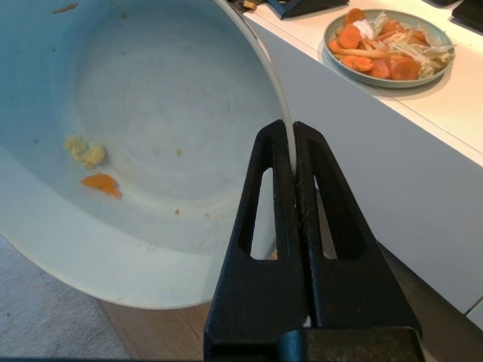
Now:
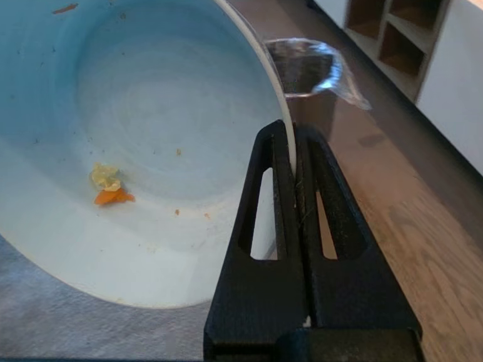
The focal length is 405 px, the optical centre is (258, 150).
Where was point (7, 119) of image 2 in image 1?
moved
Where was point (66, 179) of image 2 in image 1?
moved
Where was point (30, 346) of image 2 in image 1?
out of view
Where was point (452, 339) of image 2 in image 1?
out of view
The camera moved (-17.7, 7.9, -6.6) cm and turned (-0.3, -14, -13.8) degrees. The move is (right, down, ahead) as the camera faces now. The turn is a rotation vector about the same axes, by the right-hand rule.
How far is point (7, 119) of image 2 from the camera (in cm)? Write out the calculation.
Match in image 1: it moved, so can't triangulate
Depth by eye ≈ 13.5 cm
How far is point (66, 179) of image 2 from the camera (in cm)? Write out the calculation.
Match in image 1: it moved, so can't triangulate
Depth by eye ≈ 14.9 cm
